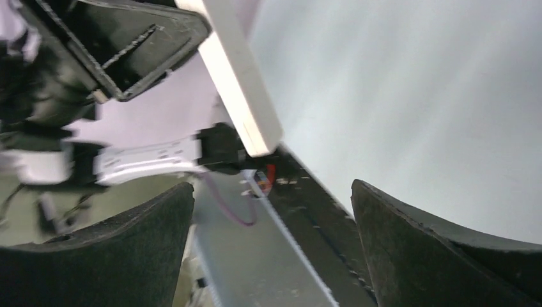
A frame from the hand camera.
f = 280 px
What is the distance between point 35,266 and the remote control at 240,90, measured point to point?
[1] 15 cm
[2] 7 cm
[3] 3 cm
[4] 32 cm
[1] 15 cm

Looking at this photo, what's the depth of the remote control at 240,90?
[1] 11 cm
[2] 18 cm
[2] 18 cm

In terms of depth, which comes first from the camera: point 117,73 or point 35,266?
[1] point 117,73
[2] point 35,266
[2] point 35,266

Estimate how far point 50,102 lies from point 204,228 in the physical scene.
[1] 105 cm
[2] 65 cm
[2] 65 cm

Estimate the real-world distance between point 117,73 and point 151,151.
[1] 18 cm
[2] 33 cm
[2] 33 cm

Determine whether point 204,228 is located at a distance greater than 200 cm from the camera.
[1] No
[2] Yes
[1] No

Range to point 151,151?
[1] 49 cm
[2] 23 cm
[1] 49 cm

